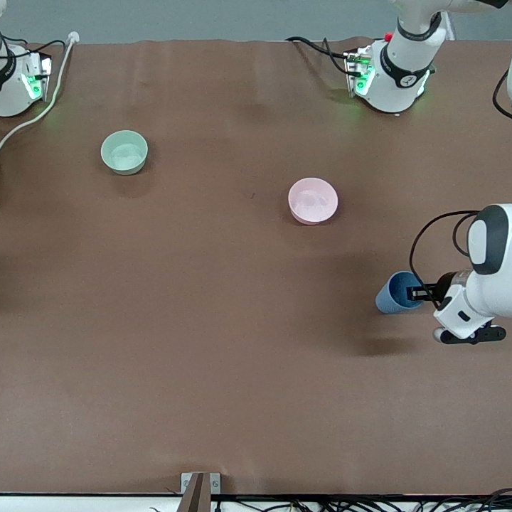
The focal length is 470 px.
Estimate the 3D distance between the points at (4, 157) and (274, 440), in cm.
97.9
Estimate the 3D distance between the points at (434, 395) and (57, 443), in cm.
81.9
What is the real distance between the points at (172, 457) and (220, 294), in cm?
37.2
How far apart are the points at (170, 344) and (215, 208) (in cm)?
36.1
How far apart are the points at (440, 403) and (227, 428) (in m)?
0.464
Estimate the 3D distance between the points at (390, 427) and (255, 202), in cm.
59.8
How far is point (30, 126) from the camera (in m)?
1.287
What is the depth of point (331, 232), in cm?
116.1
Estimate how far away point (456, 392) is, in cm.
101.9
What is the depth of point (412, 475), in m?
0.965
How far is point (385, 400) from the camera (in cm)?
101.6
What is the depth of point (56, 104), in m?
1.317
